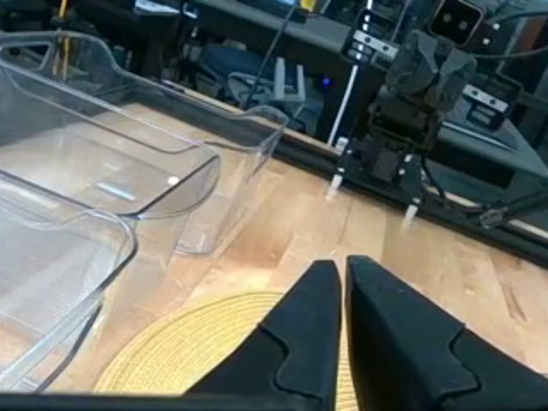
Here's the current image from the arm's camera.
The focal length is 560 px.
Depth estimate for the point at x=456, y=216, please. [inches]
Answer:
approx. 29.9 inches
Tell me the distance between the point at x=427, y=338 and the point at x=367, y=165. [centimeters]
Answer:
approx. 72.2 centimeters
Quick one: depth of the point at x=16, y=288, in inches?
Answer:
approx. 12.8 inches
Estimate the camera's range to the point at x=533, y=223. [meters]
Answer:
approx. 0.838 meters
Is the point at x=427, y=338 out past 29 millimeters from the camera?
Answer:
yes
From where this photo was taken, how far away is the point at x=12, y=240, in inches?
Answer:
approx. 11.9 inches
